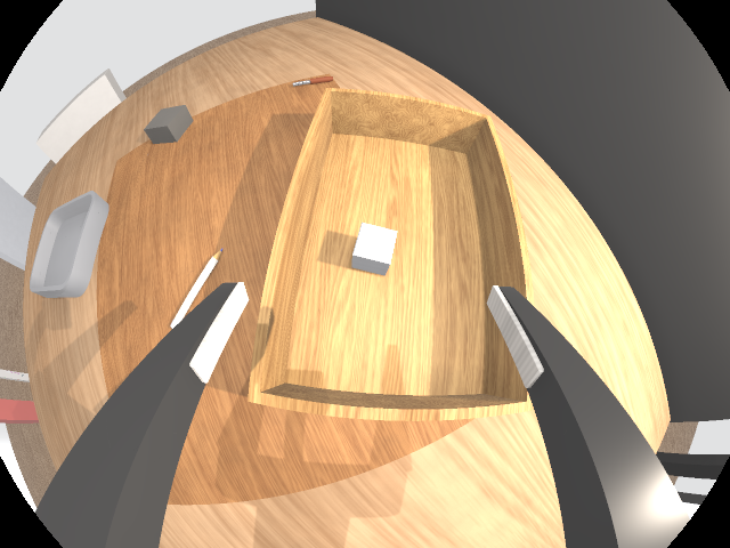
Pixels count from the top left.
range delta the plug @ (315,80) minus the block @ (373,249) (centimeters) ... 12
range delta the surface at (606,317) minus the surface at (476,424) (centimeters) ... 4
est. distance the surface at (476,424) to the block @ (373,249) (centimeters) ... 19
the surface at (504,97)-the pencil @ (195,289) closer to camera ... pencil @ (195,289)
